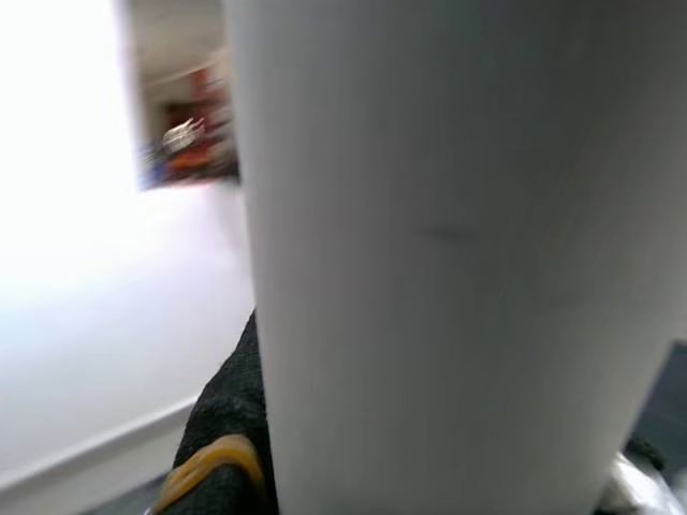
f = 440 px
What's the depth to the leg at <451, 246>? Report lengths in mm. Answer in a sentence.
Looking through the camera, the leg at <451, 246> is about 50 mm away.
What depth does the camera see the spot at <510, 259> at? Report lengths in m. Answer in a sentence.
The depth of the spot at <510, 259> is 0.049 m.
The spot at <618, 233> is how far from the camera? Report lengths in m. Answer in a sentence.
The camera is separated from the spot at <618, 233> by 0.048 m.
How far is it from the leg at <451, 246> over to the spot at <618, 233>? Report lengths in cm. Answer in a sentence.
A straight line from the leg at <451, 246> to the spot at <618, 233> would be 1.9 cm long.
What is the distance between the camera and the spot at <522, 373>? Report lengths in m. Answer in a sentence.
The distance from the camera to the spot at <522, 373> is 0.054 m.
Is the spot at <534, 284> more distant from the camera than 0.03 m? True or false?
True
